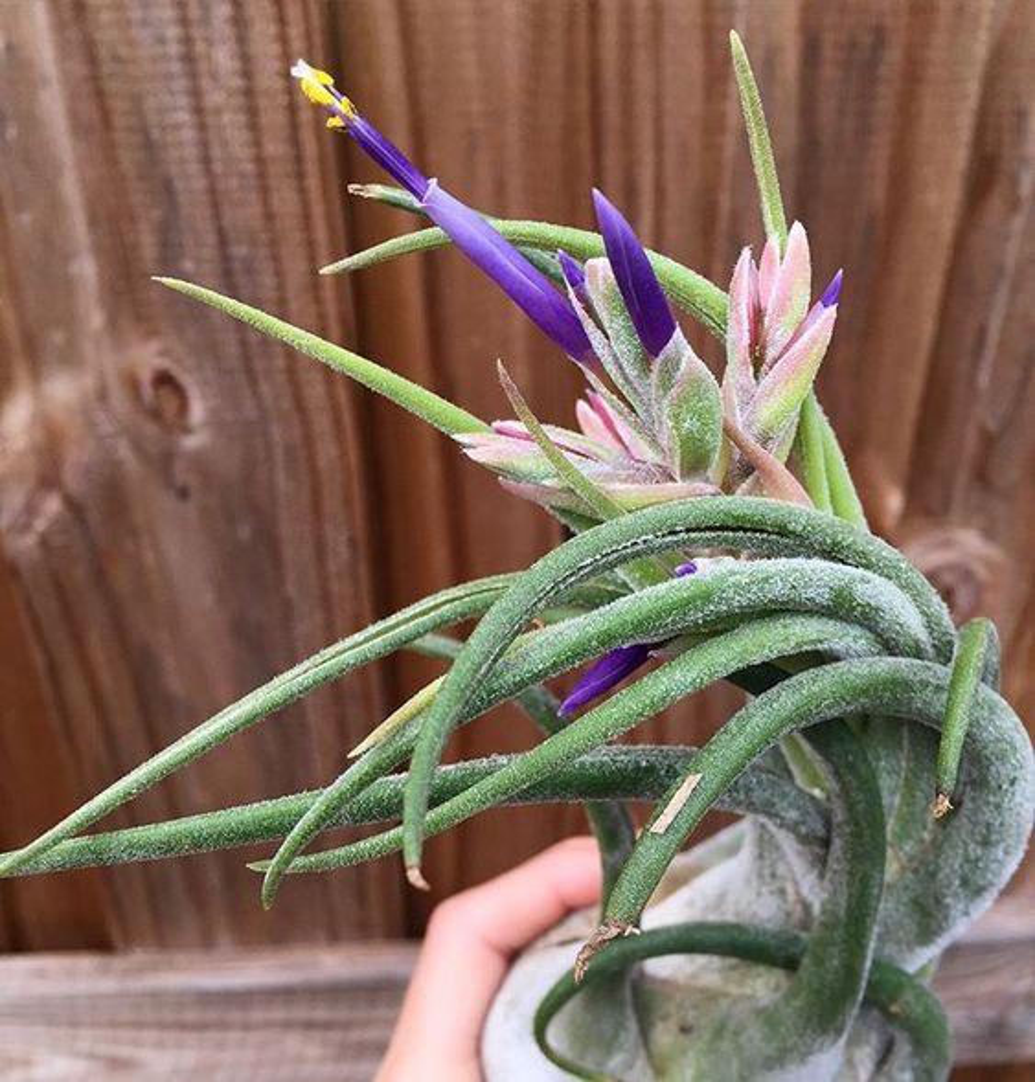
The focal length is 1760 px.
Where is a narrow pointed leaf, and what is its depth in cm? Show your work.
Position in the image: (339, 362)
Edges: (159, 278), (486, 428)
Span in pixels = sqrt((486 - 159)**2 + (428 - 278)**2) = 360 px
Actual span ~ 5.8 cm
Distance = focal length * actual span / span in pixels = 1760 * 5.8 / 360 = 28.4 cm
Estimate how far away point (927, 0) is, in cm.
41.2
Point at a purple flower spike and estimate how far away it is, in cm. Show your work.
Position in the image: (456, 223)
Edges: (295, 65), (592, 355)
Span in pixels = sqrt((592 - 295)**2 + (355 - 65)**2) = 415 px
Actual span ~ 6.5 cm
Distance = focal length * actual span / span in pixels = 1760 * 6.5 / 415 = 27.6 cm
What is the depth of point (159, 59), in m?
0.414
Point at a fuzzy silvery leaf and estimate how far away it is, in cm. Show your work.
Position in the image: (686, 408)
Edges: (677, 329), (697, 474)
Span in pixels = sqrt((697 - 677)**2 + (474 - 329)**2) = 146 px
Actual span ~ 2.3 cm
Distance = focal length * actual span / span in pixels = 1760 * 2.3 / 146 = 27.7 cm
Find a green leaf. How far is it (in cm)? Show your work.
Position in the image: (609, 721)
Edges: (261, 869), (835, 621)
Span in pixels = sqrt((835 - 261)**2 + (869 - 621)**2) = 625 px
Actual span ~ 9.0 cm
Distance = focal length * actual span / span in pixels = 1760 * 9.0 / 625 = 25.3 cm
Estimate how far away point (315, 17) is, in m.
0.407
